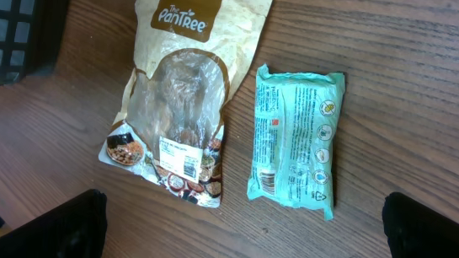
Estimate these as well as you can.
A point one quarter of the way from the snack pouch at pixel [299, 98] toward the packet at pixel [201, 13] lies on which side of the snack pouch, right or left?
Left
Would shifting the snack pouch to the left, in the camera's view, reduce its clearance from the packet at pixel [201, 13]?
Yes
